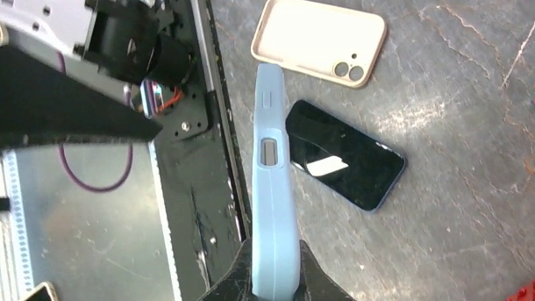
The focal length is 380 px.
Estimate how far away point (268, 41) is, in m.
0.456
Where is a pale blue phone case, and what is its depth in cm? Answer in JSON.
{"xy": [274, 216], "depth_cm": 10.0}
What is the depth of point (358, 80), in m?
0.401
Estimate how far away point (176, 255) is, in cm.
52.7
